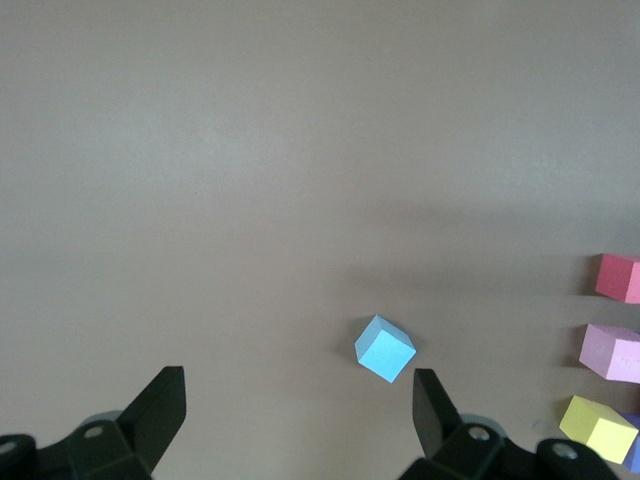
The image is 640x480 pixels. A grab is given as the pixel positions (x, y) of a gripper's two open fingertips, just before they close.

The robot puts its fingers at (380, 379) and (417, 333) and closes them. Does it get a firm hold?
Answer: Yes

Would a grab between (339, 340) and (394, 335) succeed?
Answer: No

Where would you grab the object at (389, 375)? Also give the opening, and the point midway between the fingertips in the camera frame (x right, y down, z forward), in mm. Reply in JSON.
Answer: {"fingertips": [[356, 360], [412, 337]], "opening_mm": 90, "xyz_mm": [91, 156, 576]}

